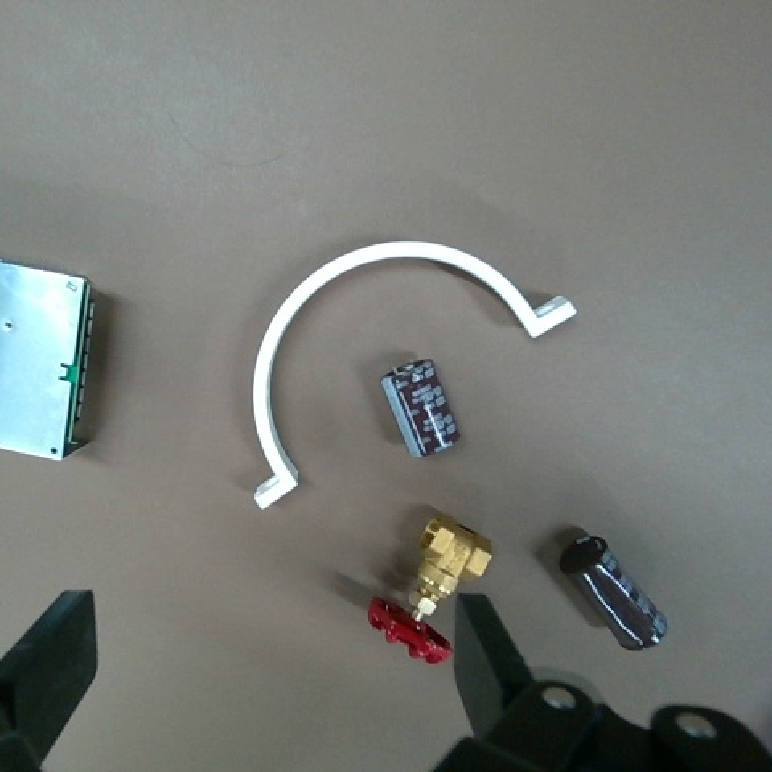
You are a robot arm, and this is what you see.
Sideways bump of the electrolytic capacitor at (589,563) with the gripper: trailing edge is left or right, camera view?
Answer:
Left.
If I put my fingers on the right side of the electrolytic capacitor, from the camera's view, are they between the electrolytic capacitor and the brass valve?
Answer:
No.
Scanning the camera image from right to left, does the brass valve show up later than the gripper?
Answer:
No.
